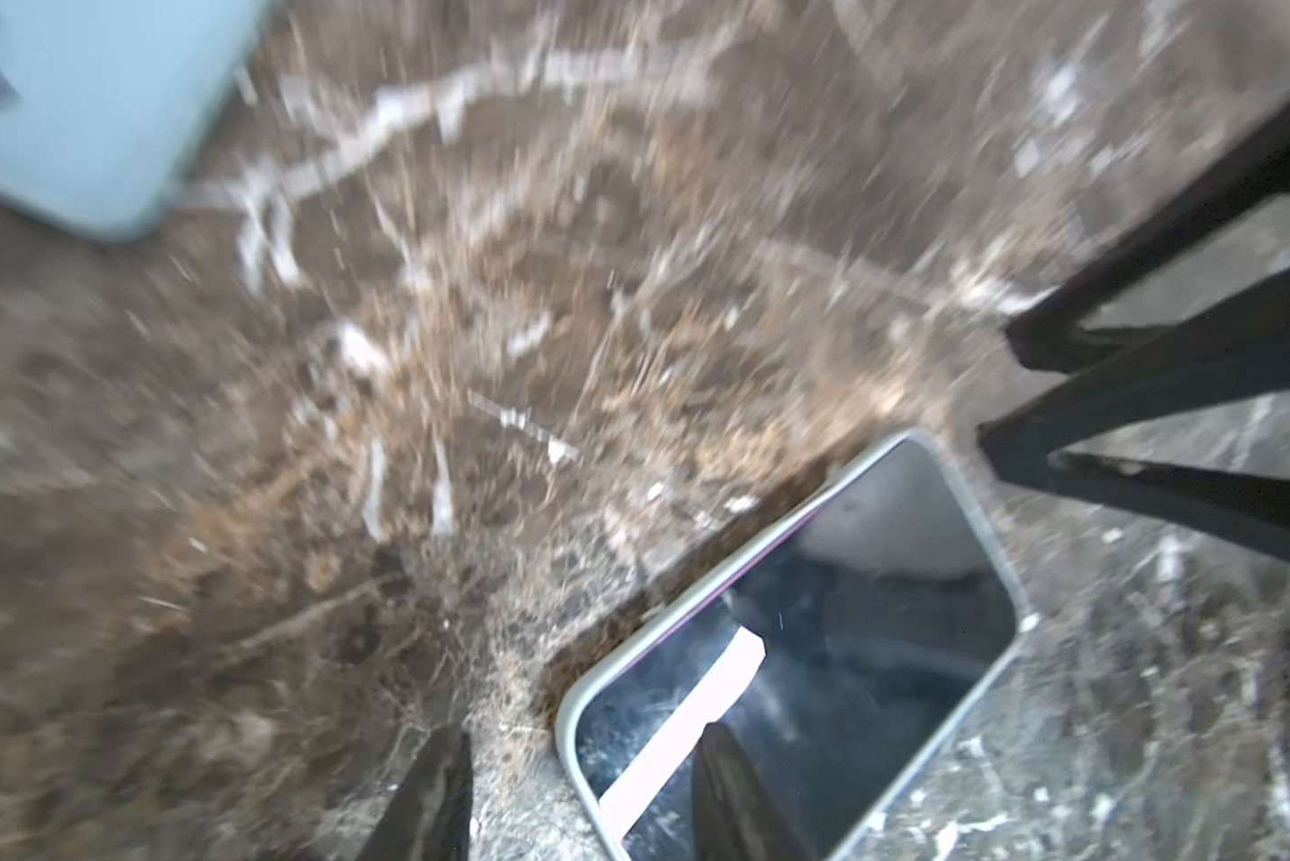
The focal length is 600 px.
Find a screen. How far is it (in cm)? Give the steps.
Location: (826, 650)
Edges: (704, 576), (887, 810)
Size in the image = √((887 − 704)² + (810 − 576)²) = 297 px
Actual size ≈ 8.1 cm
Distance = focal length × actual size ÷ size in the image = 600 × 8.1 ÷ 297 = 16.4 cm
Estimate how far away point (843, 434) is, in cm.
20.1
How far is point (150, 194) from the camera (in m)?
0.151
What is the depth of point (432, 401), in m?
0.163
